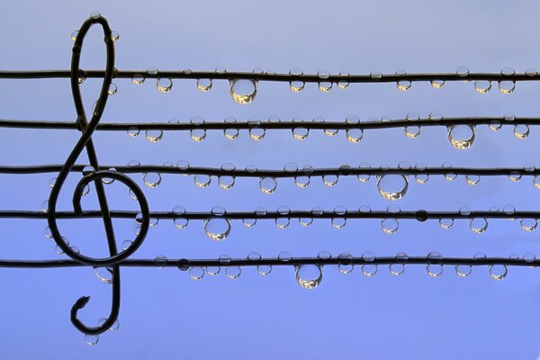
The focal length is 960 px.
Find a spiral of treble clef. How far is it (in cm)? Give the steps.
Location: (95, 180)
Edges: (90, 18), (101, 331)
Apparent span = √((101 − 90)² + (331 − 18)²) = 313 px
Real span ≈ 4.7 cm
Depth = focal length × real span / apparent span = 960 × 4.7 / 313 = 14.4 cm
